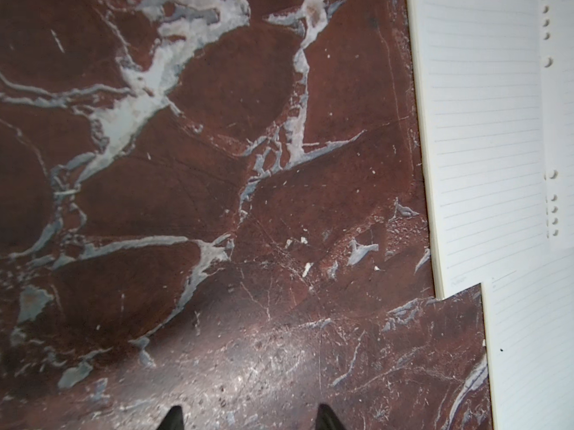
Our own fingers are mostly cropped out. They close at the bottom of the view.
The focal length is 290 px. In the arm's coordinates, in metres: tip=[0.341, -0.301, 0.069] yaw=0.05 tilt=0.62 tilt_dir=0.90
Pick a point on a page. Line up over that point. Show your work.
Page: pixel (530, 302)
Spot straight below the gripper: (204, 361)
Gap right in the image: about 0.290 m
Gap up in the image: about 0.004 m
Image right, in the arm's axes = (cos(yaw), sin(yaw)) = (cos(0.05), sin(0.05)) = (0.999, 0.050)
Image up, in the arm's axes = (-sin(yaw), cos(yaw)) = (-0.050, 0.999)
Move = gap right * image right + gap up * image up = 0.290 * (0.999, 0.050) + 0.004 * (-0.050, 0.999) = (0.290, 0.018) m
Goal = tip + move = (0.341, -0.301) + (0.290, 0.018) = (0.631, -0.283) m
Length of the move = sqrt(0.290^2 + 0.018^2) = 0.291 m
Lined up already (within 0.02 m)? 0.291 >= 0.02, so no
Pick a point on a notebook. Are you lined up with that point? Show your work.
Notebook: pixel (541, 86)
Spot straight below the gripper: (204, 361)
Gap right in the image: about 0.288 m
Gap up in the image: about 0.174 m
Image right, in the arm's axes = (cos(yaw), sin(yaw)) = (cos(0.05), sin(0.05)) = (0.999, 0.050)
Image up, in the arm's axes = (-sin(yaw), cos(yaw)) = (-0.050, 0.999)
Move = gap right * image right + gap up * image up = 0.288 * (0.999, 0.050) + 0.174 * (-0.050, 0.999) = (0.279, 0.188) m
Goal = tip + move = (0.341, -0.301) + (0.279, 0.188) = (0.620, -0.113) m
Length of the move = sqrt(0.279^2 + 0.188^2) = 0.336 m
Lined up (within 0.02 m)? 0.336 >= 0.02, so no
